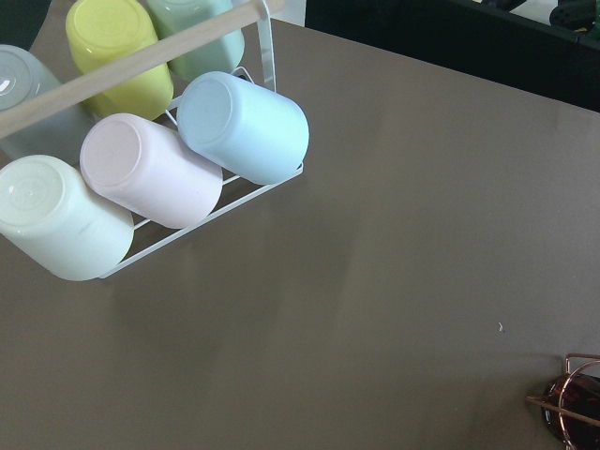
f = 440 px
How far is the point at (470, 207) from where the picture was taken (centimetres)?
44.8
What is the distance between the camera and the point at (18, 242) (centimetres)?
27.1
Depth reading at the point at (333, 391) (centimetres)?
40.1
Estimate the distance from the camera to the point at (453, 382). Answer in centimetres.
40.8
Depth to the point at (302, 189), please. Answer in centimetres.
44.5
What's the camera depth reading for the point at (554, 83) (centimetres)?
50.2
